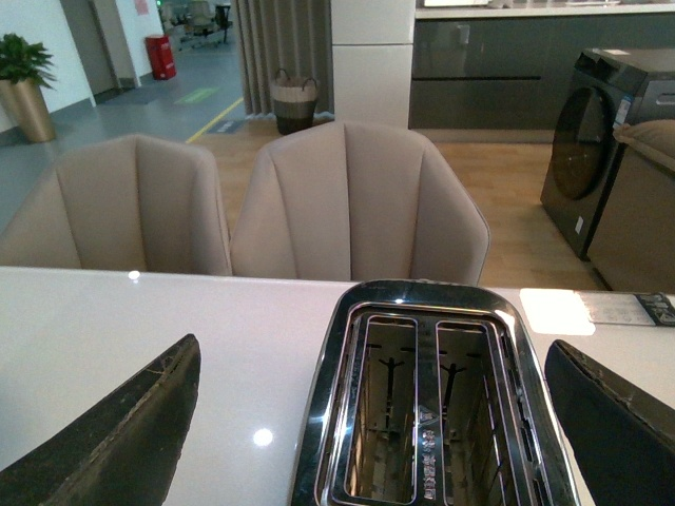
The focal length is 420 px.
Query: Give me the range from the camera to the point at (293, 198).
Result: around 84.1 centimeters
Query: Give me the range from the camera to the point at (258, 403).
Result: around 50.3 centimeters
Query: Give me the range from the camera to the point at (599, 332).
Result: around 58.9 centimeters
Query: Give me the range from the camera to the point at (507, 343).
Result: around 30.9 centimeters
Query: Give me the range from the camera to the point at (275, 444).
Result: around 45.9 centimeters
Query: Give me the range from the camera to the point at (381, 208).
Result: around 87.1 centimeters
